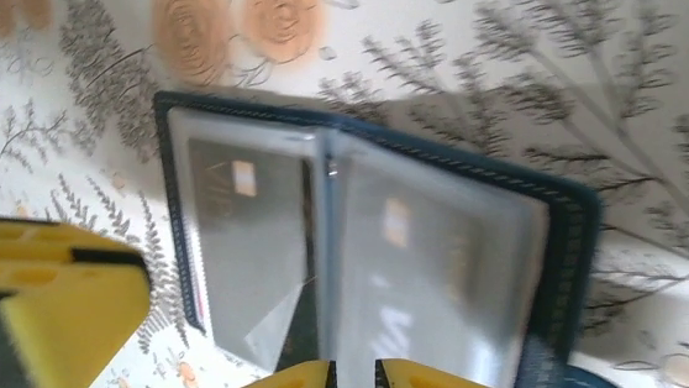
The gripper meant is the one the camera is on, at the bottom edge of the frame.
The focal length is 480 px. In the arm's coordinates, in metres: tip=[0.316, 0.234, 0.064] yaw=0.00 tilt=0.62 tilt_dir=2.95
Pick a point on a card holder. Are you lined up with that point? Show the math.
Card holder: pixel (351, 241)
Spot straight below the gripper: (433, 303)
Offset right in the picture ≈ -0.028 m
Offset up in the picture ≈ 0.009 m
Picture right, in the arm's axes = (cos(yaw), sin(yaw)) = (cos(0.00), sin(0.00)) = (1.000, 0.000)
Picture up, in the arm's axes = (-sin(yaw), cos(yaw)) = (0.000, 1.000)
Move = offset right × picture right + offset up × picture up = -0.028 × (1.000, 0.000) + 0.009 × (0.000, 1.000) = (-0.028, 0.009) m
New position = tip + move = (0.316, 0.234) + (-0.028, 0.009) = (0.288, 0.243) m
Distance to move = √((-0.028)² + 0.009²) = 0.029 m
Lined up (within 0.02 m)? 0.029 ≥ 0.02, so no
